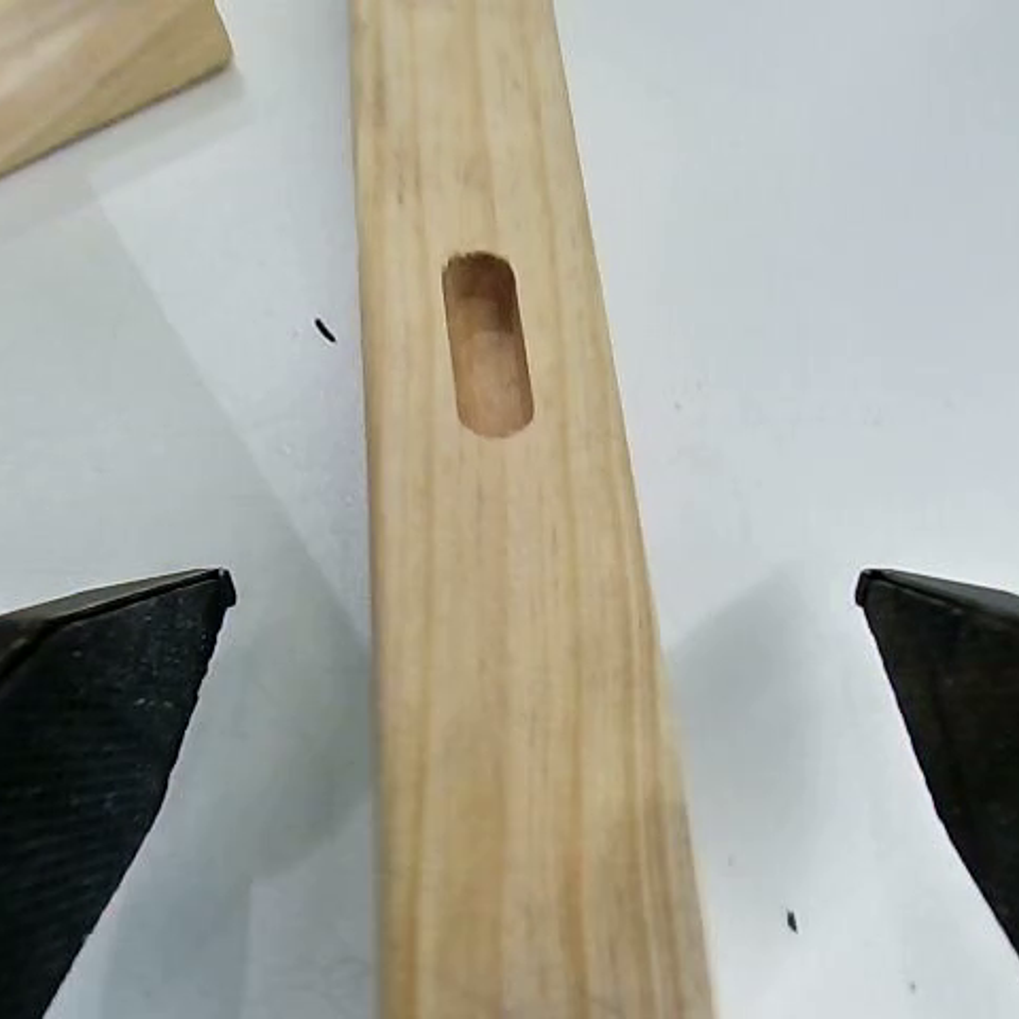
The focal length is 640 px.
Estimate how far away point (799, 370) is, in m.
0.130
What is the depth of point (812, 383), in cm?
13.0
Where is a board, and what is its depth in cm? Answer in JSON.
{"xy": [538, 869], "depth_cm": 7.7}
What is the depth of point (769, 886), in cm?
10.2
